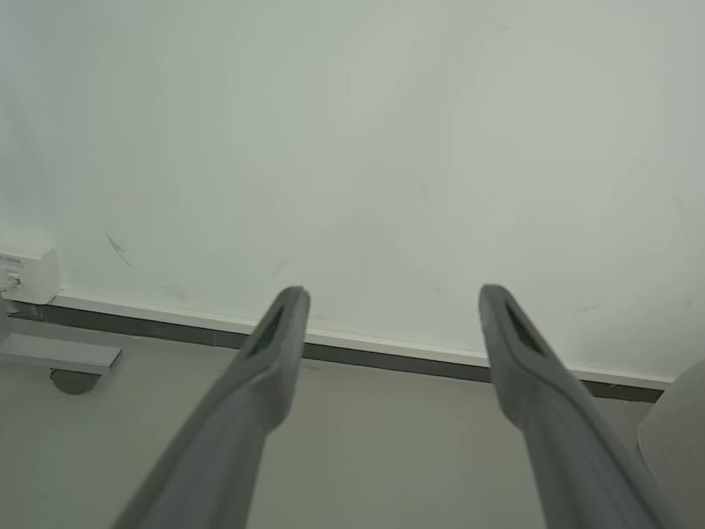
Which is closest to the camera between the spot at pixel (374,106) and the spot at pixel (229,267)? Reply in plain English. Of the spot at pixel (374,106) and the spot at pixel (229,267), the lower depth value goes to the spot at pixel (374,106).
What's nearer the camera in this picture, the spot at pixel (143,11) or the spot at pixel (640,195)? Reply in plain English. When the spot at pixel (143,11) and the spot at pixel (640,195) are compared by distance to the camera, the closer is the spot at pixel (143,11).
what is distance between the spot at pixel (93,350) and the spot at pixel (279,351)
Reply in plain English. The spot at pixel (93,350) and the spot at pixel (279,351) sit about 26.7 in from each other.
Seen from the camera, which is farther off, the spot at pixel (107,8) or the spot at pixel (93,350)? Reply in plain English. From the camera's viewpoint, the farther of the spot at pixel (107,8) and the spot at pixel (93,350) is the spot at pixel (93,350).
Give me the depth of the spot at pixel (279,351). Reply in plain English. In camera coordinates, the spot at pixel (279,351) has a depth of 3.5 in.
How far do you reckon the spot at pixel (374,106) is from the spot at pixel (107,8)? Reply in plain English. Straight-line distance, the spot at pixel (374,106) to the spot at pixel (107,8): 14.4 in.
Tell me the distance between the spot at pixel (640,195) and the spot at pixel (229,267). Reply in plain English. Taking depth into account, the spot at pixel (640,195) and the spot at pixel (229,267) are 27.0 in apart.
